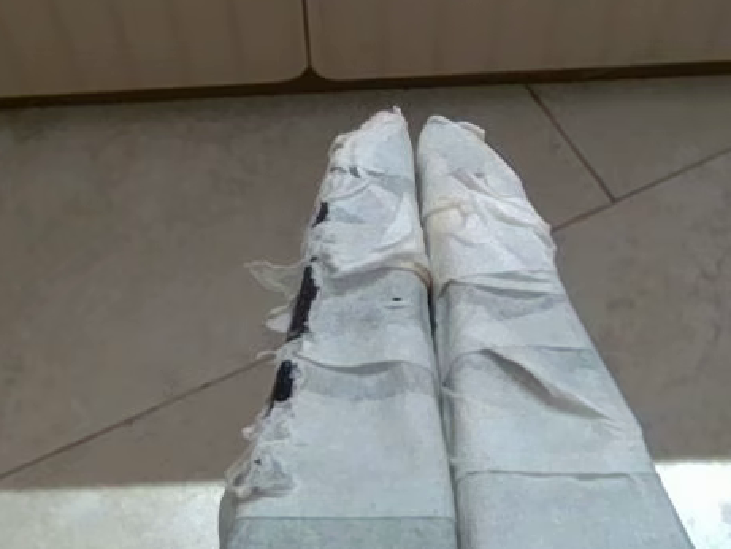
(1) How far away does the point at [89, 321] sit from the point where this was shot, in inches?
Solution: Around 32 inches
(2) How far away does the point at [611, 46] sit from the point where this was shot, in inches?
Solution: Around 34 inches
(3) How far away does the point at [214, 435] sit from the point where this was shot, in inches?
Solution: Around 30 inches
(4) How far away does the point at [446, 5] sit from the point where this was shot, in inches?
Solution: Around 31 inches
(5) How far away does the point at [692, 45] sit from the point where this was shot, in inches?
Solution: Around 34 inches
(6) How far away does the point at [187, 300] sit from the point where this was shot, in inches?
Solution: Around 32 inches
